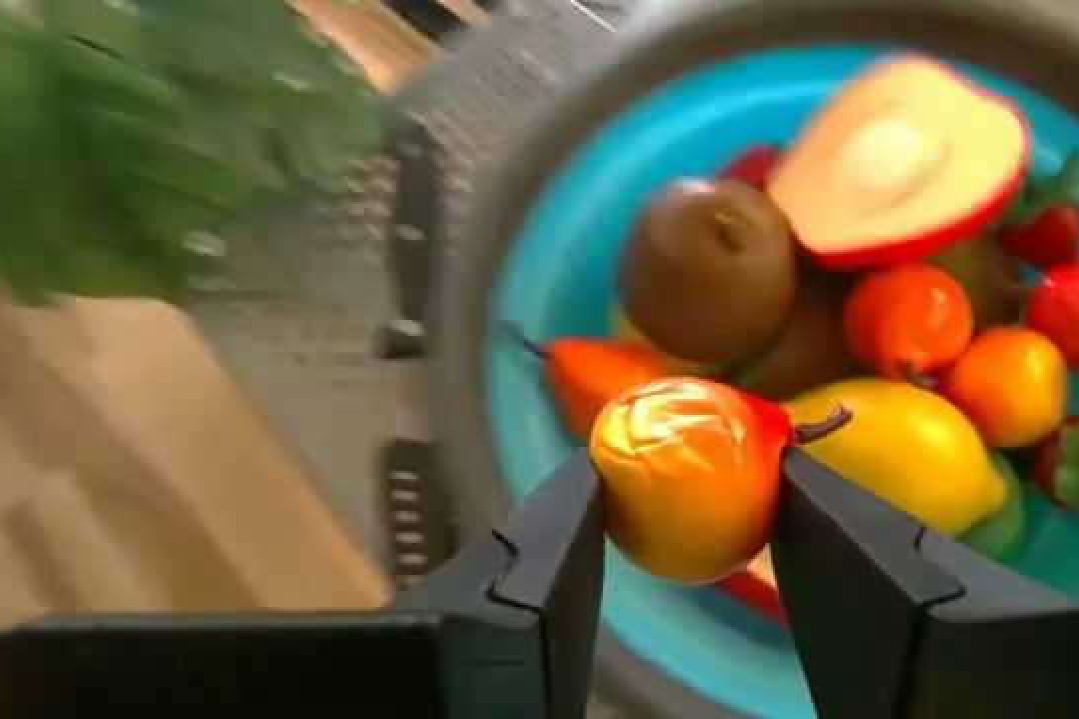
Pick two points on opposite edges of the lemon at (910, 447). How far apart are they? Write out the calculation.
Real size ≈ 5.3 cm
Opposite edges: (814, 392), (1006, 502)
Size in the image = √((1006 − 814)² + (502 − 392)²) = 221 px
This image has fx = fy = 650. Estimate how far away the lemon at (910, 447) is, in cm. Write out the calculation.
Distance = focal length × real size ÷ size in the image = 650 × 5.3 ÷ 221 = 15.6 cm
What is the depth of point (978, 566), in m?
0.07
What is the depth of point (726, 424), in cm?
9.3
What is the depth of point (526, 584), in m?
0.06
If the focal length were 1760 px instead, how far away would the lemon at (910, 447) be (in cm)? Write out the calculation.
Distance = focal length × real size ÷ size in the image = 1760 × 5.3 ÷ 221 = 42.2 cm
